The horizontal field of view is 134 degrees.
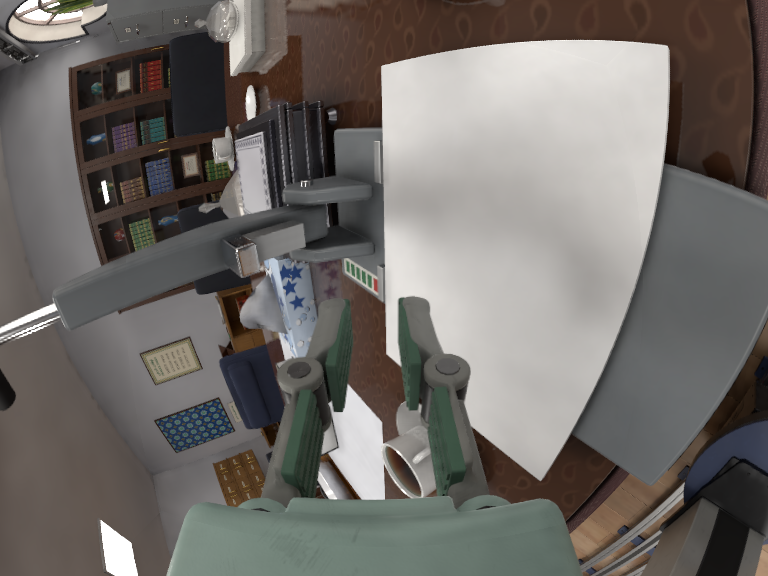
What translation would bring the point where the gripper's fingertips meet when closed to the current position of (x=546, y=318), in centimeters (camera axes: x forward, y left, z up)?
(2.6, -9.0, 0.6)

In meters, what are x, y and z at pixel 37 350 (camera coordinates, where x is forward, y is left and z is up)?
(1.945, 3.487, -0.629)

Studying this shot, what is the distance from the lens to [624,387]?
0.131m

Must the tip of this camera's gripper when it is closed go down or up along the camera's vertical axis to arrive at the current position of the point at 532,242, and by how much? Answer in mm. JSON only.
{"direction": "up", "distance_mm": 45}

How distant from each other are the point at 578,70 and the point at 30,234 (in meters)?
4.318

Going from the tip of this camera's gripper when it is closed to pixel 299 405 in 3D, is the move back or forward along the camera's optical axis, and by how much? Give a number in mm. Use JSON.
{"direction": "back", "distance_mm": 47}

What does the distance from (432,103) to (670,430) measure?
0.228m

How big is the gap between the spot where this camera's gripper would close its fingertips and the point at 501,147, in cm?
11.6

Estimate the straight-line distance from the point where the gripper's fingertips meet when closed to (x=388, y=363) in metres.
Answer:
0.282

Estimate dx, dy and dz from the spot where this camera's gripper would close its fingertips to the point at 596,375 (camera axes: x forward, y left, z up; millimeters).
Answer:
(6, -112, -23)

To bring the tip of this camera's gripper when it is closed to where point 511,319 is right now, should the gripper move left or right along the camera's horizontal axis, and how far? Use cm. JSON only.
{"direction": "right", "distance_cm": 7.8}

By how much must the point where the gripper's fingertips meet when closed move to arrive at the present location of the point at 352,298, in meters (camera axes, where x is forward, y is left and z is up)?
(0.305, 0.038, 0.008)

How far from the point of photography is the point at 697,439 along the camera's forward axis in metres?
0.593

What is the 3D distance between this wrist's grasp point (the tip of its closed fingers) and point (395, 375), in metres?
0.281

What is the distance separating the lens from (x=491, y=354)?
0.203 metres

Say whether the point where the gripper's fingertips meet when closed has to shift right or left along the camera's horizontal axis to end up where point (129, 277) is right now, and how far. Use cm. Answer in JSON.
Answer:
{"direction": "left", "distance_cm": 17.1}

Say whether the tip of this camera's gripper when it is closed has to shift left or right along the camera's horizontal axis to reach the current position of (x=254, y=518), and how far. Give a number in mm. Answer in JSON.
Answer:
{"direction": "left", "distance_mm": 19}

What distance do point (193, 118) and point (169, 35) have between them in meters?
2.439

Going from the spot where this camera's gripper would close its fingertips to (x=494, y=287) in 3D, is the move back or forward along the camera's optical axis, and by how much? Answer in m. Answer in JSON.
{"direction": "forward", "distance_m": 0.052}

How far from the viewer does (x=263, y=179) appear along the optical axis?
0.353 meters
